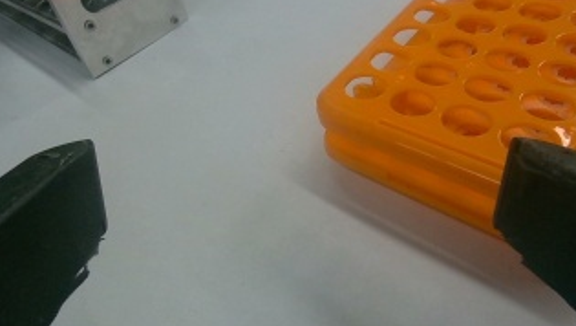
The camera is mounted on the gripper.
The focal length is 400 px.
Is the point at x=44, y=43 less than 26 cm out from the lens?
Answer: No.
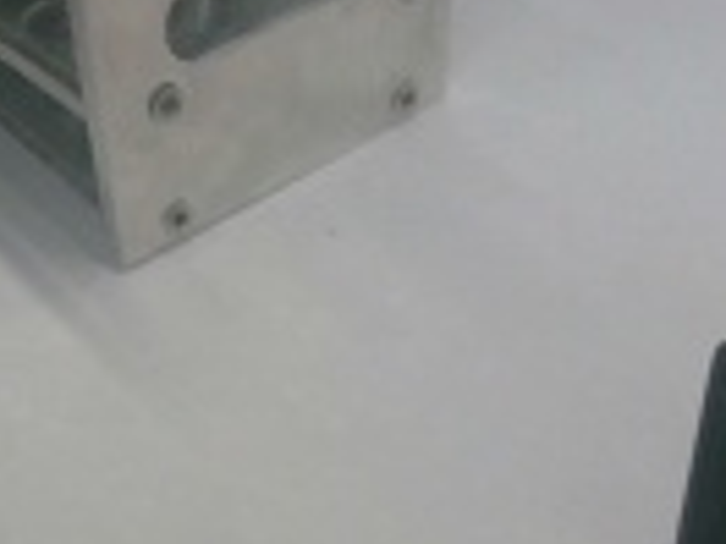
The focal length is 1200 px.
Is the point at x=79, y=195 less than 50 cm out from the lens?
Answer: Yes.
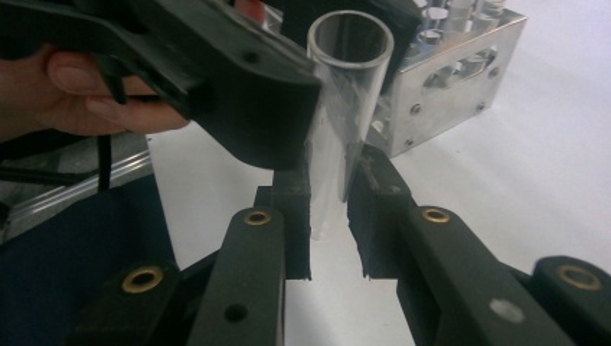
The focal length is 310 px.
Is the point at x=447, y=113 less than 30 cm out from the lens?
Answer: Yes.
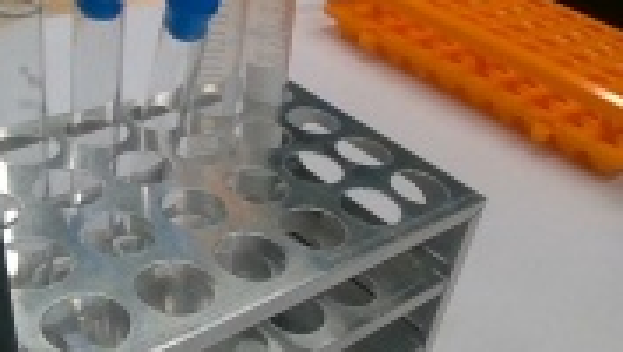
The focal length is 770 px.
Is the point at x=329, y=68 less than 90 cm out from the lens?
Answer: Yes.
